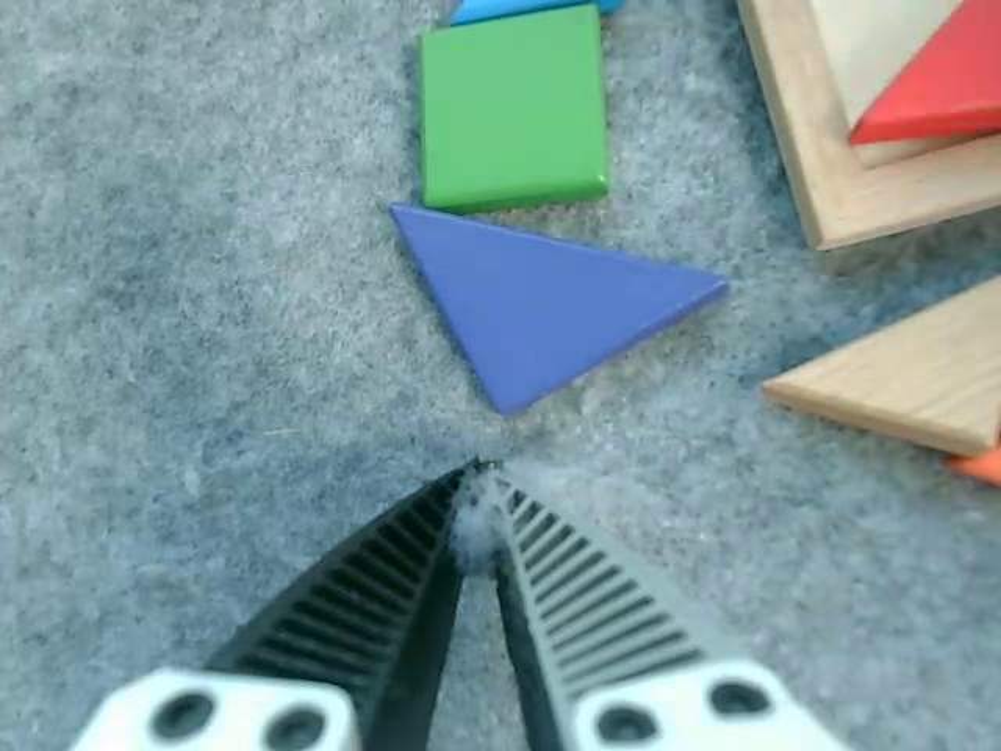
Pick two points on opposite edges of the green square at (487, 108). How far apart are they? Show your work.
Real span ~ 3.4 cm
Endpoints: (423, 112), (604, 103)
Span in pixels = sqrt((604 - 423)**2 + (112 - 103)**2) = 181 px
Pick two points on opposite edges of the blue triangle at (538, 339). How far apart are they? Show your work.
Real span ~ 3.1 cm
Endpoints: (523, 408), (560, 240)
Span in pixels = sqrt((560 - 523)**2 + (408 - 240)**2) = 172 px
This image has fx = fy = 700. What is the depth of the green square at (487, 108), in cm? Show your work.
Depth = focal length * real span / span in pixels = 700 * 3.4 / 181 = 13.1 cm
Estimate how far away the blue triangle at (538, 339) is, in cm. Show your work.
Depth = focal length * real span / span in pixels = 700 * 3.1 / 172 = 12.6 cm
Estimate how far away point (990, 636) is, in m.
0.116
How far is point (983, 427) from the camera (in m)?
0.106
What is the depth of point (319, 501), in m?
0.141
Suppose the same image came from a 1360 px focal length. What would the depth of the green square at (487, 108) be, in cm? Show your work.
Depth = focal length * real span / span in pixels = 1360 * 3.4 / 181 = 25.5 cm
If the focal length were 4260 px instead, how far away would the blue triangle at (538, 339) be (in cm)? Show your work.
Depth = focal length * real span / span in pixels = 4260 * 3.1 / 172 = 76.8 cm
